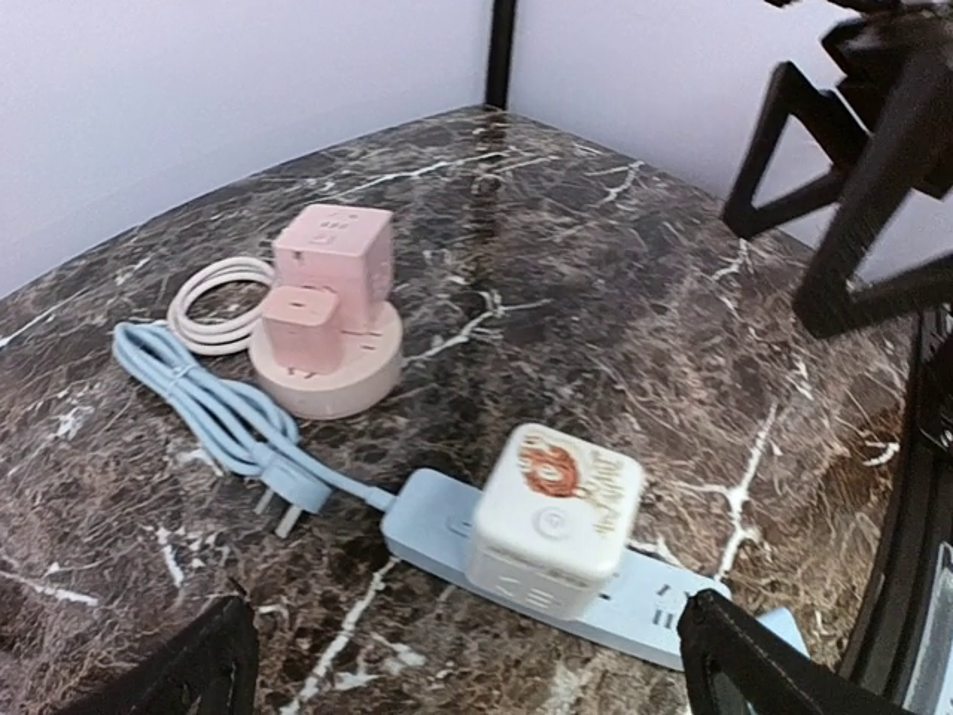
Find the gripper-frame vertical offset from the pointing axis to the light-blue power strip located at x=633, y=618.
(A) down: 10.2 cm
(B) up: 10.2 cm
(A)
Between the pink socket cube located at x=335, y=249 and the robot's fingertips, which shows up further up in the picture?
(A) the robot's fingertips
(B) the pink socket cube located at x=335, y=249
(B)
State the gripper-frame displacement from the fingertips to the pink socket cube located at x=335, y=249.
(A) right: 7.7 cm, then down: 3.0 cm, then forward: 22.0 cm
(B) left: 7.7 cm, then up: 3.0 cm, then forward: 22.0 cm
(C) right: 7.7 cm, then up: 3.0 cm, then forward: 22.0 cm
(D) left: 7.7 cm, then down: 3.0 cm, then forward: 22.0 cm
(B)
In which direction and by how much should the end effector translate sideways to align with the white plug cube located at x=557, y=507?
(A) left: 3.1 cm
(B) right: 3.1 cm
(B)
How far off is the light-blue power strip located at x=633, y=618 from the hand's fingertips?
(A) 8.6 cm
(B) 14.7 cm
(B)
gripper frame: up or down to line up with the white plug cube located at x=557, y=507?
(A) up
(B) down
(B)
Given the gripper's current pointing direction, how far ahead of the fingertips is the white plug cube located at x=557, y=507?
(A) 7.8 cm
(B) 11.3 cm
(A)
